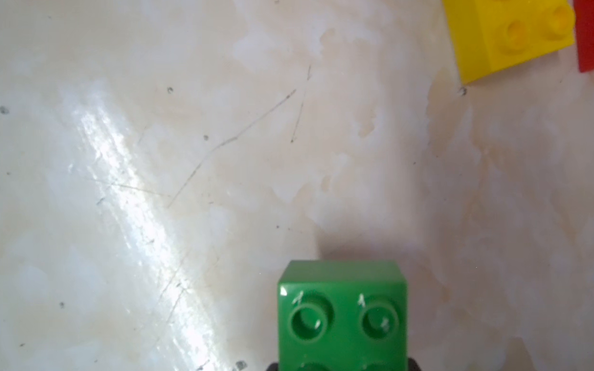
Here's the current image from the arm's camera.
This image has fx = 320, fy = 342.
Q1. what is distance of the green brick seen at (343, 319) to the camera
Measure in inches. Return JSON.
A1. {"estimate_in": 3}

Q2. What's the distance from my viewpoint to the spot at (215, 37)? Measure in inches. Return JSON.
A2. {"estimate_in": 4}

Q3. Distance between the spot at (3, 121) and the green brick seen at (343, 319) please
Measure in inches. Return JSON.
A3. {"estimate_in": 5}

Q4. Give me the depth of the spot at (18, 182). Measure in inches. Return JSON.
A4. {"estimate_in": 4}

Q5. Please tell me the depth of the spot at (6, 133) as seen from the camera. Measure in inches. Return JSON.
A5. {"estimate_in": 4}

Q6. please estimate depth for the spot at (3, 121)
Measure in inches. Return JSON.
A6. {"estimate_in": 4}

